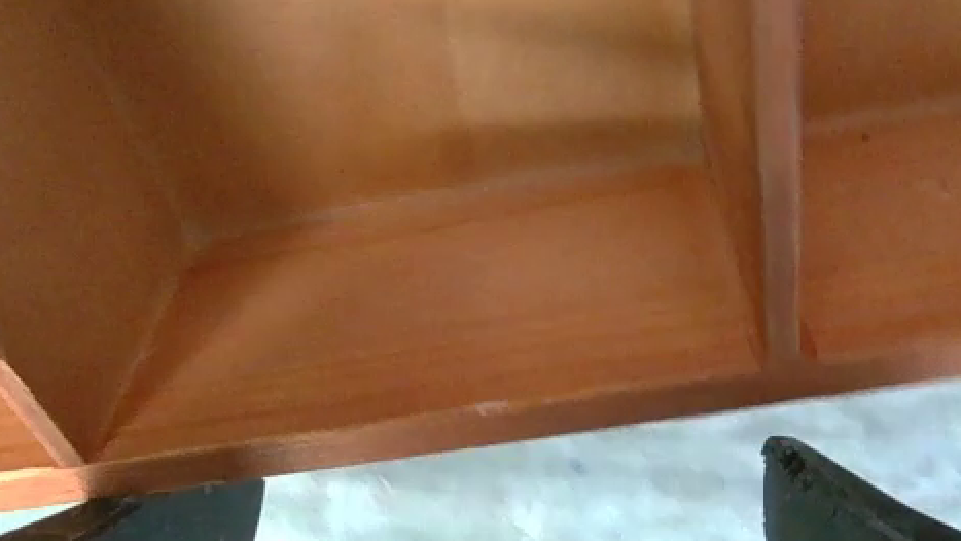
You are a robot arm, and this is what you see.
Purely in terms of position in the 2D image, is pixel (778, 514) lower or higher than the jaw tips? Lower
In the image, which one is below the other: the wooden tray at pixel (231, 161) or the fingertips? The fingertips
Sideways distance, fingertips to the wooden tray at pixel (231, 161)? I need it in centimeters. Left: 3.8 centimeters
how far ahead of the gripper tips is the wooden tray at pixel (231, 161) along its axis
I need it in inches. 0.7 inches
